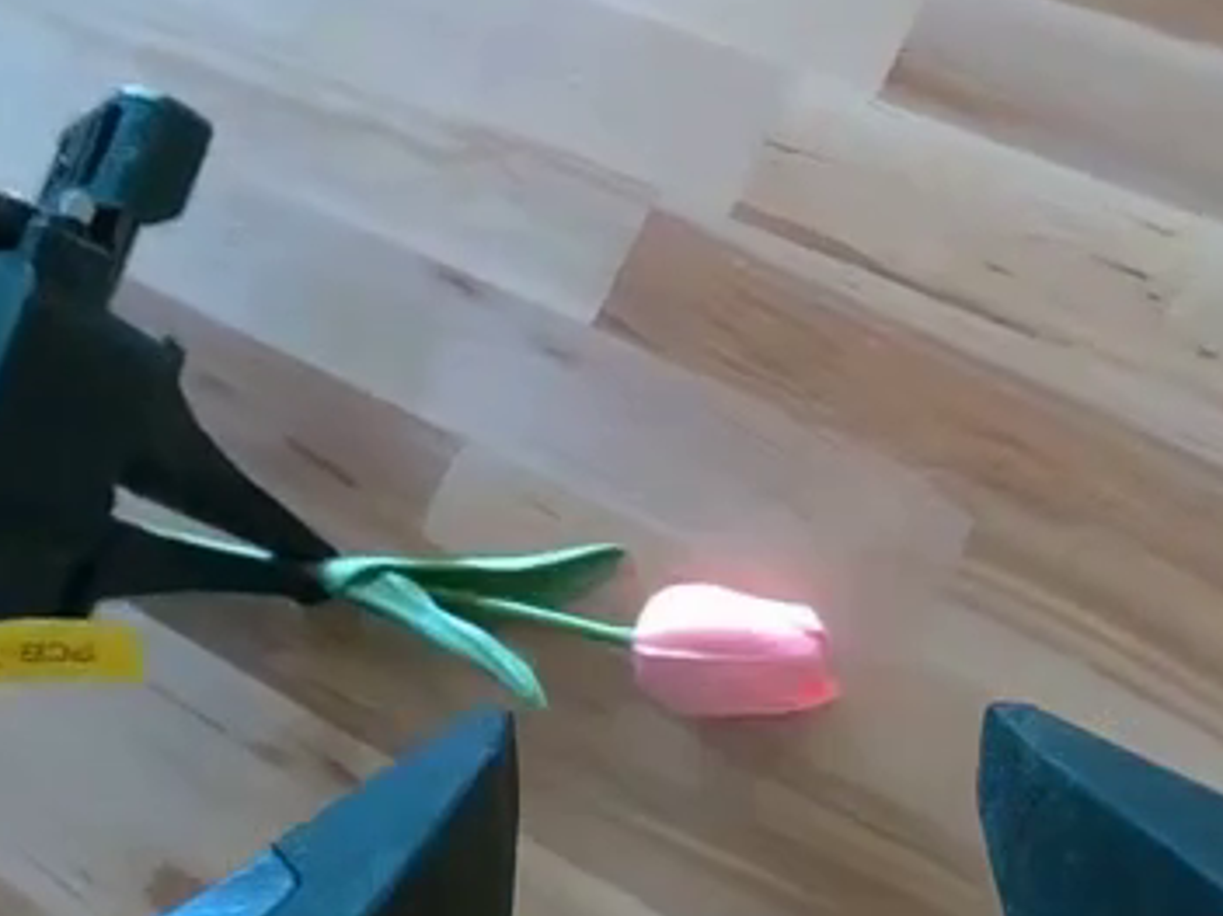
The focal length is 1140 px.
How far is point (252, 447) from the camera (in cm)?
33.5
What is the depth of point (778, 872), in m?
0.285
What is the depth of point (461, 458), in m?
0.320
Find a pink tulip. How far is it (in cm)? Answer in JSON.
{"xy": [726, 646], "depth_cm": 28.2}
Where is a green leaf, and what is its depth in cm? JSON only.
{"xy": [378, 590], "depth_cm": 31.7}
